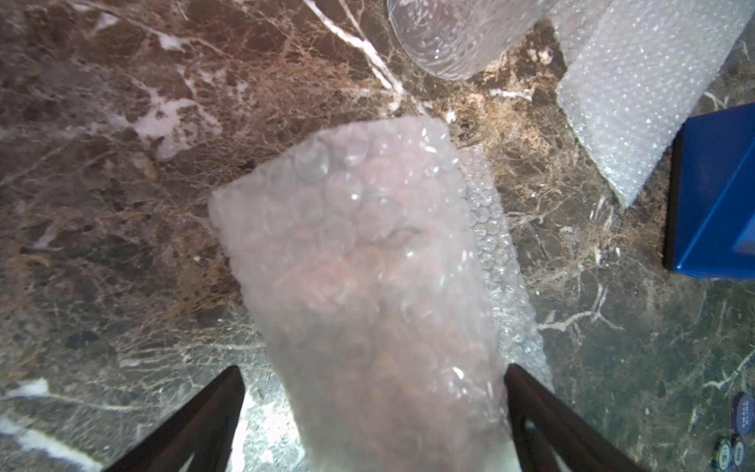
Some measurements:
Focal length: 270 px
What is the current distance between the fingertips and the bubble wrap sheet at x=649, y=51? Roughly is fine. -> 36 centimetres.
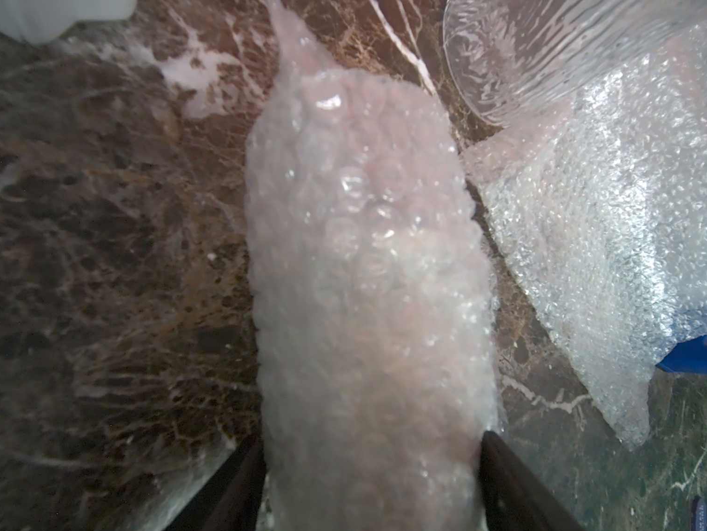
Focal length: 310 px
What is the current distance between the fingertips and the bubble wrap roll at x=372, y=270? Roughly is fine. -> 5 centimetres.
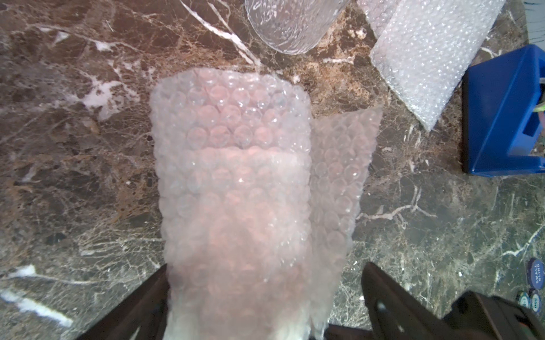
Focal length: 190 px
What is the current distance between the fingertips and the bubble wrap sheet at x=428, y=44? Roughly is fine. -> 33 centimetres.
